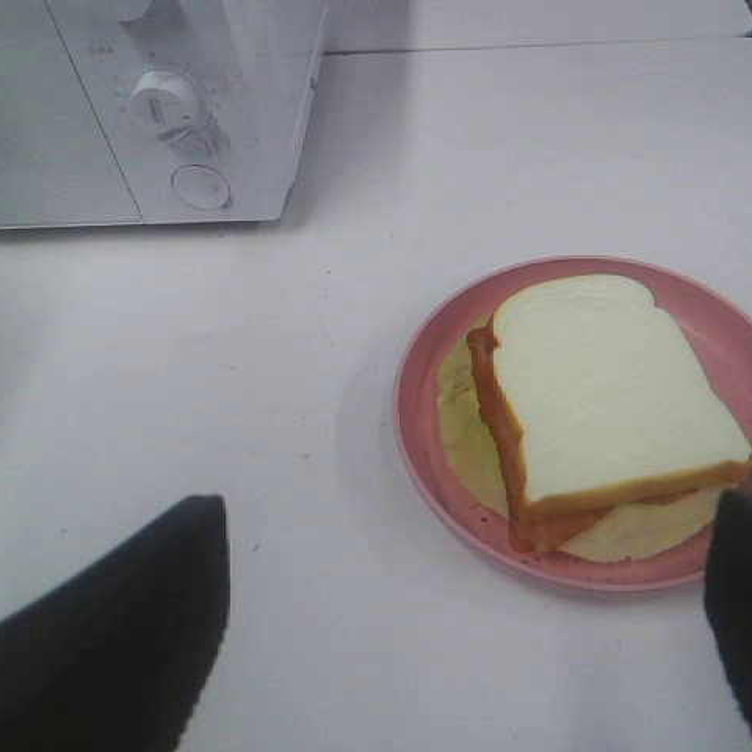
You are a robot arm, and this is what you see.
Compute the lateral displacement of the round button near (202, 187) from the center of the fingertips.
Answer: 0.161 m left
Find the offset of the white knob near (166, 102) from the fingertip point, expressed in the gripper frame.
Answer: 0.160 m left; 0.042 m up; 0.361 m forward
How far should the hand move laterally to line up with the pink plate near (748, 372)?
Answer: 0.160 m right
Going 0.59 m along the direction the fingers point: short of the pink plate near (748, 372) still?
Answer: nope
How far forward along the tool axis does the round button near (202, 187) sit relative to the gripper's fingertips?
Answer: 0.408 m
